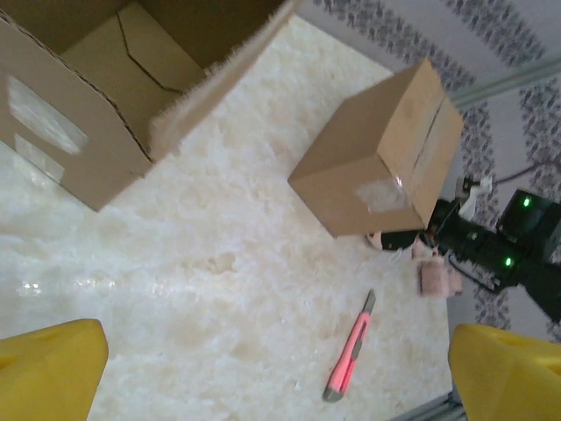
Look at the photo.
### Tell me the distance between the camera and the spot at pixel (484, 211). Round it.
80 cm

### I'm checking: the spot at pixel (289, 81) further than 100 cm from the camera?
no

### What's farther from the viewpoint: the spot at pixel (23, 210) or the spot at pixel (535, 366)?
the spot at pixel (23, 210)

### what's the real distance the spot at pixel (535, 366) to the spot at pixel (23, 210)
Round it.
39 cm

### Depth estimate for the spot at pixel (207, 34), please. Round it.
40 cm

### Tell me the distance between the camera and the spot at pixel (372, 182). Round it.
44 cm

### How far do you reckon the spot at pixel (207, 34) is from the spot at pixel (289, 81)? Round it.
19 cm

